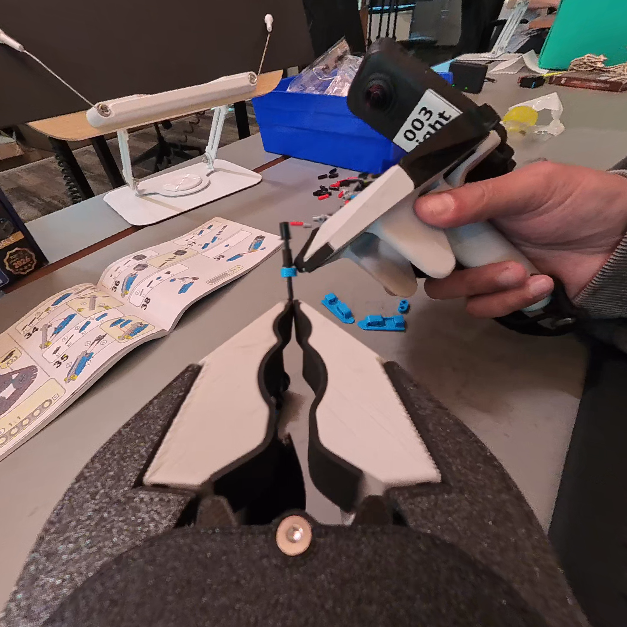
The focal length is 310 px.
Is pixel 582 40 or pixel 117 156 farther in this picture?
pixel 117 156

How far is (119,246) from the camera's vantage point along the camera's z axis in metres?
0.395

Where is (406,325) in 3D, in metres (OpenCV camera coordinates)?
(0.080, 0.012, 0.276)

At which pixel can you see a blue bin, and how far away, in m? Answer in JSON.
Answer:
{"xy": [313, 129], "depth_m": 0.542}

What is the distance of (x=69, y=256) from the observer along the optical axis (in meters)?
0.384

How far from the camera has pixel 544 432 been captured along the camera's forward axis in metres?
0.202

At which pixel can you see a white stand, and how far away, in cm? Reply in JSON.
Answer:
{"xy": [183, 184], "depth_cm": 50.6}

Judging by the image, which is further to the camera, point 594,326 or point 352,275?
point 352,275

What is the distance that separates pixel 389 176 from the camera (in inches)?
6.04

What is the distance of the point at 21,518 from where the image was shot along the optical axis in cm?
16.9

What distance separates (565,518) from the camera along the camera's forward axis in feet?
0.519

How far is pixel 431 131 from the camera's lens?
0.230 meters

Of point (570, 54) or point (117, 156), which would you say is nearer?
point (570, 54)

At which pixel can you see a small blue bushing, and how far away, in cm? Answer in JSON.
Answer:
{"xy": [287, 272], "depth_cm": 14.9}

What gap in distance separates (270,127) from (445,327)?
1.696 feet

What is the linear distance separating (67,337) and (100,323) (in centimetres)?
2.8

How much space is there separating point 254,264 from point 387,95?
19.3 centimetres

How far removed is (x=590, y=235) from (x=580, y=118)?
729 millimetres

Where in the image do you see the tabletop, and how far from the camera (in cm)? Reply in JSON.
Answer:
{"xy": [450, 371], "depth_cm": 23.9}

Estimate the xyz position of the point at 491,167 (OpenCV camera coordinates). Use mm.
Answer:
(121, -99, 228)

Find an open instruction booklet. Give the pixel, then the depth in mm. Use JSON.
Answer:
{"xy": [87, 323], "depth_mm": 269}

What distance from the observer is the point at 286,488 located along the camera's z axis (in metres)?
0.179
